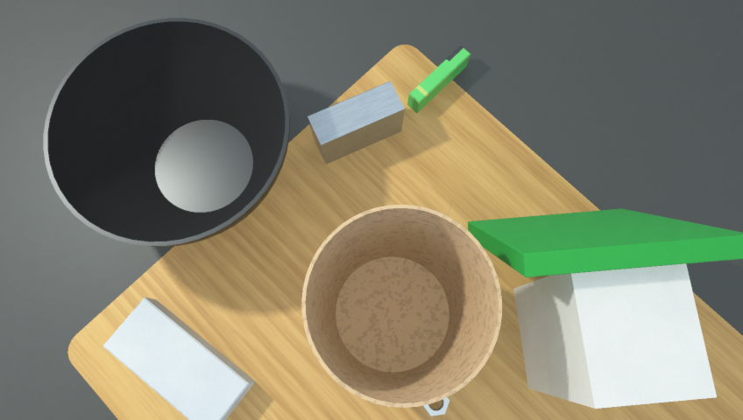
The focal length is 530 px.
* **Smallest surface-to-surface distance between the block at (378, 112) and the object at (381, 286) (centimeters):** 8
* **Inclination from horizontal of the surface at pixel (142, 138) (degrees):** 55
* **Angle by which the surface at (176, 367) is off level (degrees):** 0
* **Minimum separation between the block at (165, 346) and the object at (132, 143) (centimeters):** 4
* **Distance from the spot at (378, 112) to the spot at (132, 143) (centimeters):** 18
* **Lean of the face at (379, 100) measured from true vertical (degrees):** 90
